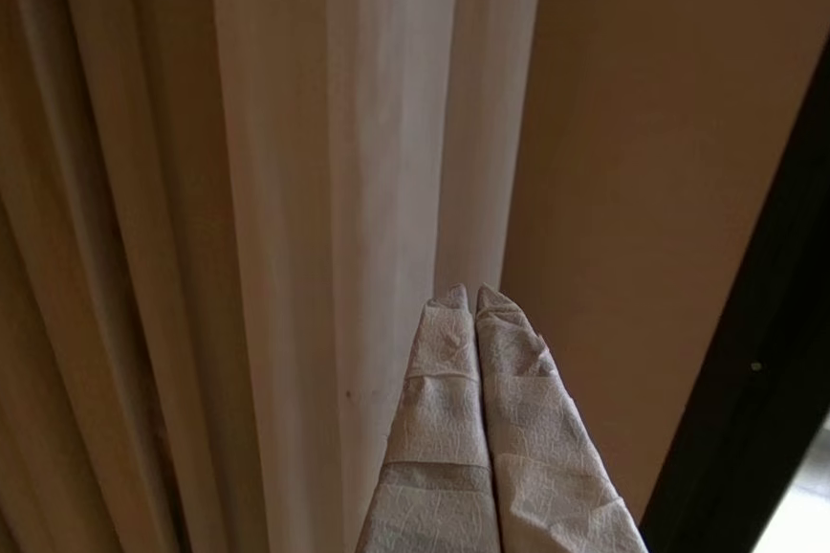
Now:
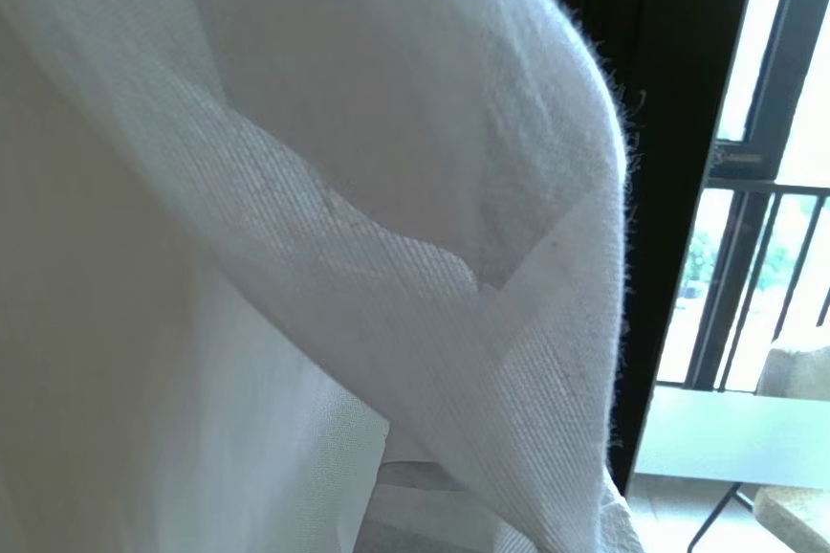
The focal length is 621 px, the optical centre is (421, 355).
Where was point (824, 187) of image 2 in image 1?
out of view
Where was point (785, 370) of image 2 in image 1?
out of view
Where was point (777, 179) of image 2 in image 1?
out of view
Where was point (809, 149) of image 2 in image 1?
out of view
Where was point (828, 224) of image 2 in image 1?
out of view
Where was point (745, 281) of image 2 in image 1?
out of view
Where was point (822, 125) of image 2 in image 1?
out of view
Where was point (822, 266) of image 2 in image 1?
out of view
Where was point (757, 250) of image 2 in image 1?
out of view
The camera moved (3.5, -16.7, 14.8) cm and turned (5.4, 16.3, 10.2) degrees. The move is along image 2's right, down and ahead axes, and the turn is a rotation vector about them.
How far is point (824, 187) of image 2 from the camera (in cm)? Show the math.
In image 1: out of view, so can't triangulate
Estimated depth ≈ 183.7 cm
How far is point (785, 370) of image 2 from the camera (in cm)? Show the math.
In image 1: out of view, so can't triangulate
Estimated depth ≈ 154.5 cm
